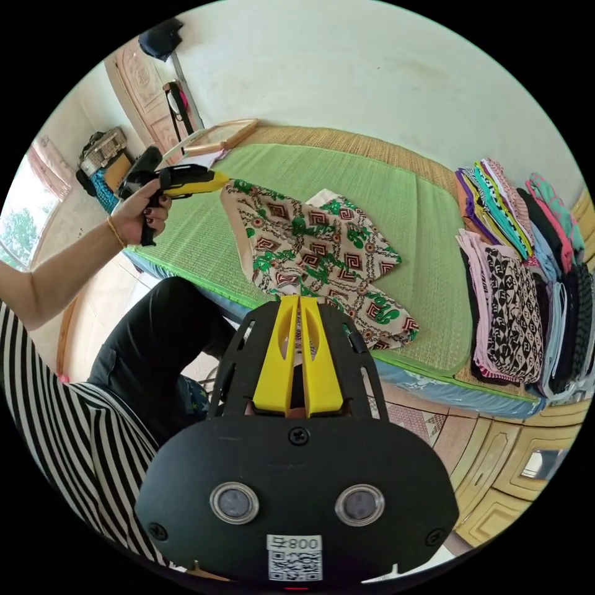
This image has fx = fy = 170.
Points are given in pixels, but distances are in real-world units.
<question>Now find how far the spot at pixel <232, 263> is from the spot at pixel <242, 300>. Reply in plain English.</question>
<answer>I get 11.8 centimeters.</answer>
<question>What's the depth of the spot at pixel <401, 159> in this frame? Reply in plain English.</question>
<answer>57.0 centimeters, roughly.</answer>
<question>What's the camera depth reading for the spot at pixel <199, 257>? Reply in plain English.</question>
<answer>Estimated at 45.2 centimeters.</answer>
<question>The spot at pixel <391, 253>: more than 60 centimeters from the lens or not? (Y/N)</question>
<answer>N.</answer>
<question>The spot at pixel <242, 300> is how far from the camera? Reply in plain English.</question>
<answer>The camera is 39.9 centimeters from the spot at pixel <242, 300>.</answer>
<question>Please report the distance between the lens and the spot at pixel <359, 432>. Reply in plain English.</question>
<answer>The depth is 4.5 centimeters.</answer>
